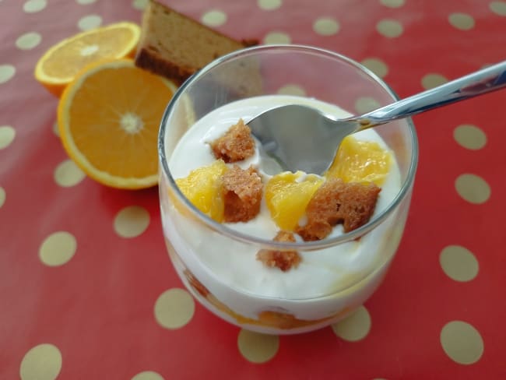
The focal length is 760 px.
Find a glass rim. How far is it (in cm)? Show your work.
Position in the image: (272, 243)
Edge pixels: (160, 128), (410, 184)
Size in pixels = √((410 − 160)² + (184 − 128)²) = 256 px
Real size ≈ 8.1 cm
Distance from the camera = focal length × real size ÷ size in pixels = 760 × 8.1 ÷ 256 = 24.0 cm
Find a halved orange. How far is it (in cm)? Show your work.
Position in the image: (115, 123)
Edge pixels: (112, 61), (117, 187)
Size in pixels = √((117 − 112)² + (187 − 61)²) = 126 px
Real size ≈ 5.7 cm
Distance from the camera = focal length × real size ÷ size in pixels = 760 × 5.7 ÷ 126 = 34.4 cm
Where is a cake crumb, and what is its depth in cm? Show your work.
Position in the image: (339, 208)
Edge pixels: (296, 230), (378, 187)
Size in pixels = √((378 − 296)² + (230 − 187)²) = 93 px
Real size ≈ 3.2 cm
Distance from the camera = focal length × real size ÷ size in pixels = 760 × 3.2 ÷ 93 = 26.2 cm
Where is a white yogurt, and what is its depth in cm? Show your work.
Position in the image: (241, 258)
Edge pixels: (169, 165), (370, 291)
Size in pixels = √((370 − 169)² + (291 − 165)²) = 237 px
Real size ≈ 7.9 cm
Distance from the camera = focal length × real size ÷ size in pixels = 760 × 7.9 ÷ 237 = 25.3 cm
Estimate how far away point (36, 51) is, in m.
0.409
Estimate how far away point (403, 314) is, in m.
0.305
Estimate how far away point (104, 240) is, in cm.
33.2
